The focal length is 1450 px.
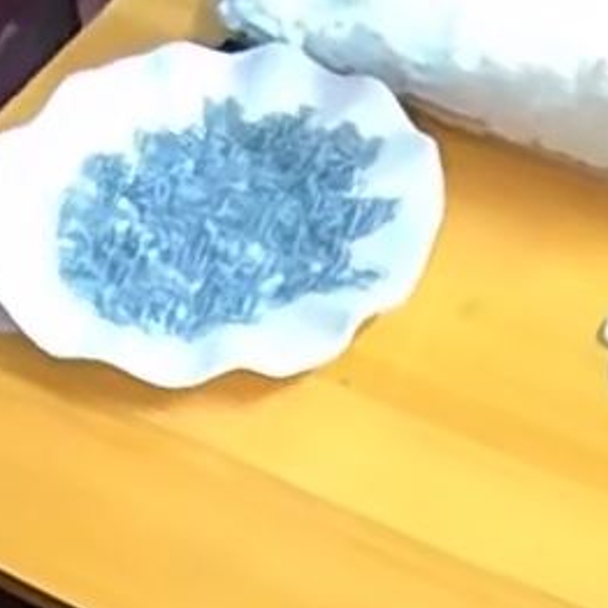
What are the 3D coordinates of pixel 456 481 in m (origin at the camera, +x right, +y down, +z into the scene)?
(0.053, 0.061, 0.514)

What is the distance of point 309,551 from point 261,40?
250 millimetres

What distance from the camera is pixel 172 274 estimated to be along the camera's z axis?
568 mm

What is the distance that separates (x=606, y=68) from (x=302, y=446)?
0.180 metres

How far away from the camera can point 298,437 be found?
528 millimetres

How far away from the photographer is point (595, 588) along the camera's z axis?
48.2 cm

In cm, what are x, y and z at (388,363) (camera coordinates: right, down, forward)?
(3.1, 2.2, 54.8)

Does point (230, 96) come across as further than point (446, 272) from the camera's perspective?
Yes

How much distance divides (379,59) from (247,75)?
0.063m

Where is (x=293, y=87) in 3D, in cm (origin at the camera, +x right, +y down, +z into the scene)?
(-0.4, -9.4, 62.7)

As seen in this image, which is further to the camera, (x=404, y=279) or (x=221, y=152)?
(x=221, y=152)

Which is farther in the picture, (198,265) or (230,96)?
(230,96)

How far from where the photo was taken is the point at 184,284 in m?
0.564

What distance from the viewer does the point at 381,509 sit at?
509 mm

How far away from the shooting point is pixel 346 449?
52.5cm

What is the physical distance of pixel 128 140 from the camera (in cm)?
62.3

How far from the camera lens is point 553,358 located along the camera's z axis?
543 millimetres

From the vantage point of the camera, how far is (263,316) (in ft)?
1.804

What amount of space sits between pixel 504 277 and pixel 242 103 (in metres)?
0.142

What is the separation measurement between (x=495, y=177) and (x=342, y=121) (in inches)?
2.67

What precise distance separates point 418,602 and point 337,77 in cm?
23.8
